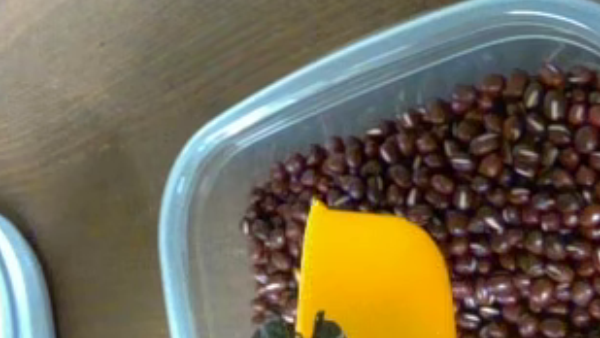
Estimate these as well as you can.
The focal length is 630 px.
Could you estimate how far the surface at (591, 257) is from the camera? Use centimeters. No need to be exact. Don't use digits.
Sixteen centimetres.

The surface at (74, 204) nearer to the lens than the surface at (583, 113)? Reply YES or NO.
NO.

Estimate how far from the lens the surface at (249, 111) is. Use centimeters. No need to be exact. Don't use digits.
Nineteen centimetres.

